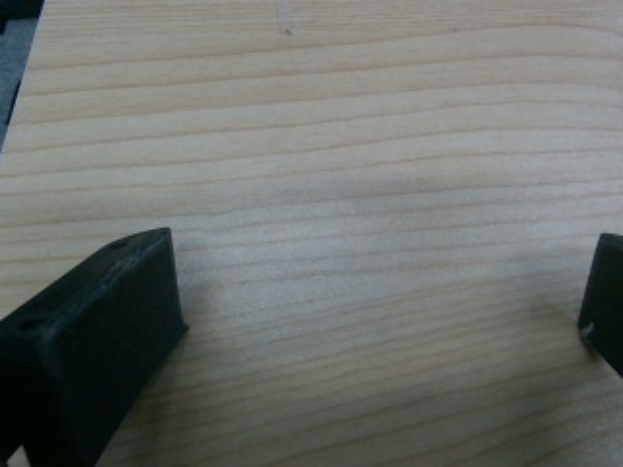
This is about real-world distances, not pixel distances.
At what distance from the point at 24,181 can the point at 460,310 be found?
121 mm

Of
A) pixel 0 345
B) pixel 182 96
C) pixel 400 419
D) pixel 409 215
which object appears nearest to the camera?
pixel 0 345

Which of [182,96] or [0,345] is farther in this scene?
[182,96]

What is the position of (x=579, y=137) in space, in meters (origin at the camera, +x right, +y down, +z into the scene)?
(0.078, -0.028, 0.118)

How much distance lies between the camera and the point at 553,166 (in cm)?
11.4

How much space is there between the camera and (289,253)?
0.355 ft

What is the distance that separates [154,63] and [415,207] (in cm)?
9.4

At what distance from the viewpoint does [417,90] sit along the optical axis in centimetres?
12.8

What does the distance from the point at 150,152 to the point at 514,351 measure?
0.358ft

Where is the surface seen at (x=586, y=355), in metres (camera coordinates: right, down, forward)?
(0.064, 0.028, 0.093)

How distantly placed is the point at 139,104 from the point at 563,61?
13.4 cm

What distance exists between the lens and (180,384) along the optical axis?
0.10m

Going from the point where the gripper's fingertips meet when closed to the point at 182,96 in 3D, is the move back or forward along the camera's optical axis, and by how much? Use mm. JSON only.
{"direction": "forward", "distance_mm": 19}

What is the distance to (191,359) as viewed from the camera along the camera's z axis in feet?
0.32

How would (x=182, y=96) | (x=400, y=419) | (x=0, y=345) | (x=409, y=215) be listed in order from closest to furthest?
1. (x=0, y=345)
2. (x=400, y=419)
3. (x=409, y=215)
4. (x=182, y=96)

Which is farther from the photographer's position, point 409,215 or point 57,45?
point 57,45

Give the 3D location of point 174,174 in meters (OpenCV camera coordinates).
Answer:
(-0.038, -0.016, 0.120)

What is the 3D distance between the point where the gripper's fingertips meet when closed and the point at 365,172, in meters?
0.03

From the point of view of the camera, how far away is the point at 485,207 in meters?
0.11

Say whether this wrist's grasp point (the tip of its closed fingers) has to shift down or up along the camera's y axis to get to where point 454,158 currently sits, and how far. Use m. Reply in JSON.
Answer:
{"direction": "up", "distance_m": 0.029}

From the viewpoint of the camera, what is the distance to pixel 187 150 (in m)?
0.12

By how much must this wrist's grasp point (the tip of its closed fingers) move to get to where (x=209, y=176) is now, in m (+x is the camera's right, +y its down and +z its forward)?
(-0.046, -0.023, 0.007)

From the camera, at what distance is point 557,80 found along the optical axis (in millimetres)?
127

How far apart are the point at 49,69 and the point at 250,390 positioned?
4.67 inches

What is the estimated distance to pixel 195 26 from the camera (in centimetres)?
14.3

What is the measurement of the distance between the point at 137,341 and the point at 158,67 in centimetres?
9.6

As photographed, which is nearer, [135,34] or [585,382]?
[585,382]
